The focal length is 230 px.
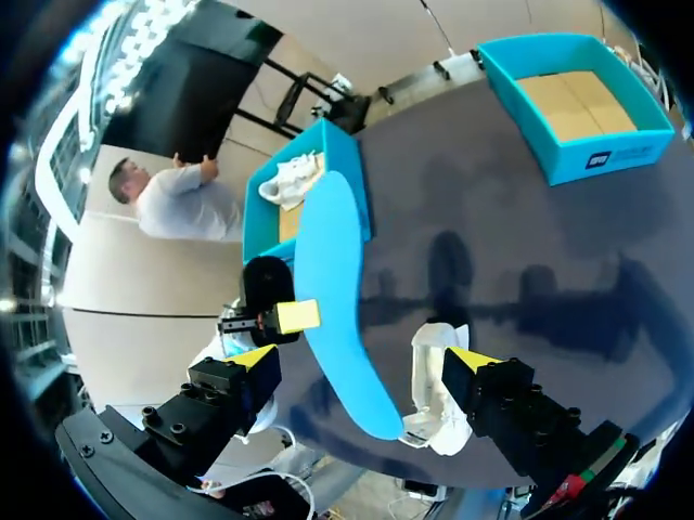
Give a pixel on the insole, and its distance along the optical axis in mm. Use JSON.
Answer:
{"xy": [335, 303], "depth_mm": 166}

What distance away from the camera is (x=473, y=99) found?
0.391 meters

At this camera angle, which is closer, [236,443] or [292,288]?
[292,288]

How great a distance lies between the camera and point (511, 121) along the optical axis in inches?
13.44

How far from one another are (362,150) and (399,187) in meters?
0.180

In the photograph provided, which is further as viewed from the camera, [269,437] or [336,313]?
[269,437]

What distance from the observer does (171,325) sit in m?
1.021

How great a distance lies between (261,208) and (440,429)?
76.3cm

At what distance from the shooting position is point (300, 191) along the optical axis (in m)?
0.608

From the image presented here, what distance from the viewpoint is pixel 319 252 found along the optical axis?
184mm

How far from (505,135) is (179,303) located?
1.723 m

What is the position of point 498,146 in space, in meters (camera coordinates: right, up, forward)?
(0.282, 0.248, 0.363)

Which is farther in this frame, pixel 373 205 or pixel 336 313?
pixel 373 205

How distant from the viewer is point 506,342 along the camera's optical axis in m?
0.335

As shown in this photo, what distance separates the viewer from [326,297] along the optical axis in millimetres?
172

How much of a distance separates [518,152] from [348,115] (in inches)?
67.98

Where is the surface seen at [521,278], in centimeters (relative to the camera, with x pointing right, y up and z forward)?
(28.1, -2.2, 33.3)

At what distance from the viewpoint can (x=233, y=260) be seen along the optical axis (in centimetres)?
160.6
